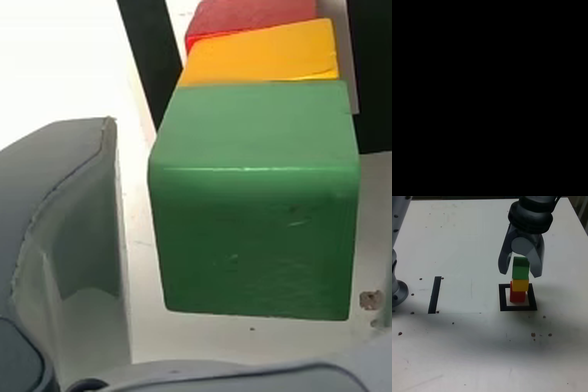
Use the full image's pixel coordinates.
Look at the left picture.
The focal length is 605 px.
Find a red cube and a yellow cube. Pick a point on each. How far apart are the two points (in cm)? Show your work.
Red cube: pixel (255, 14), depth ≈ 19.1 cm
Yellow cube: pixel (261, 53), depth ≈ 16.2 cm
Gap across the image ≈ 1.9 cm
Depth gap = 19.1 - 16.2 = 2.9 cm
Straight-line distance = sqrt(gap across the image^2 + depth gap^2) = sqrt(1.9^2 + 2.9^2) = 3.5 cm
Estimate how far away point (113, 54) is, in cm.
23.9
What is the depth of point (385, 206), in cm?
24.5
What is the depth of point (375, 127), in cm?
22.8
